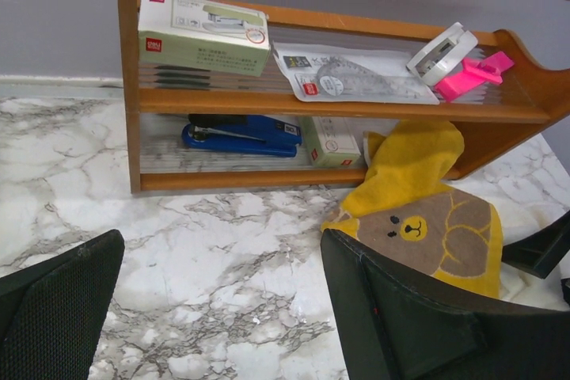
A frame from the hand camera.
For alignment with the yellow towel near (x=429, y=226), the direction of travel is right.
Moving straight along its axis, the tool tip reaches the level of the yellow towel near (x=429, y=226) after 0.160m.
